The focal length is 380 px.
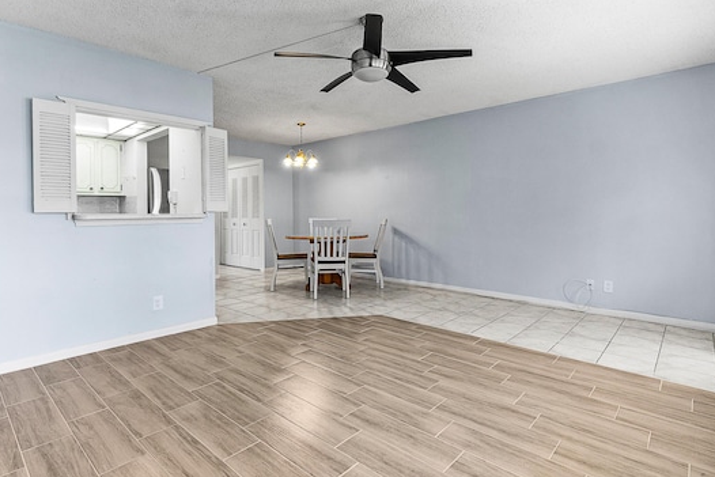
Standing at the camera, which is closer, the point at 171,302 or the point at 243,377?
the point at 243,377

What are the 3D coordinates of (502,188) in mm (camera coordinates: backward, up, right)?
(-5024, 662, 1880)

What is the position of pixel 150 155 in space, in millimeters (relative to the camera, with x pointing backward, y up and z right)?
(-5553, 1247, -3126)

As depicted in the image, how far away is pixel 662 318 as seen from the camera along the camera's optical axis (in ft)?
12.9

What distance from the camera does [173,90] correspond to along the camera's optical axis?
3426 mm

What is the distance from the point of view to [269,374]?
259cm

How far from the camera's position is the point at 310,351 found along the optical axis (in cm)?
305

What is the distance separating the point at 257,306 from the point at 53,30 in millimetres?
3135

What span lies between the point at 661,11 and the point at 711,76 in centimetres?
154

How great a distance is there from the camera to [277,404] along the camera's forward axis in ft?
7.16

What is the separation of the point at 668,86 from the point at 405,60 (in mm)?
2948

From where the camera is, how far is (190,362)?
279cm

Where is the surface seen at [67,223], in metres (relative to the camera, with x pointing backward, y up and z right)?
(-2.85, 0.12, -2.25)

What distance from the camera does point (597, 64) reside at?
3592mm

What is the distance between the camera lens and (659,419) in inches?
82.5

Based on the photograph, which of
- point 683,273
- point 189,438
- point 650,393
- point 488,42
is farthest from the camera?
point 683,273

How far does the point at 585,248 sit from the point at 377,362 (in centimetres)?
297

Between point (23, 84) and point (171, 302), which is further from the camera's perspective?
point (171, 302)

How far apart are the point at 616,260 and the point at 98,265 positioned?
5.01 meters

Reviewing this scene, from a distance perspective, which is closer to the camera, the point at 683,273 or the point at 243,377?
the point at 243,377

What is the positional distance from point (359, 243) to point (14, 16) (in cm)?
516

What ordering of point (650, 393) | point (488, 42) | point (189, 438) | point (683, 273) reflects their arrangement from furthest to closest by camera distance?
point (683, 273)
point (488, 42)
point (650, 393)
point (189, 438)

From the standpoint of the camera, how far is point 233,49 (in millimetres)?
3090
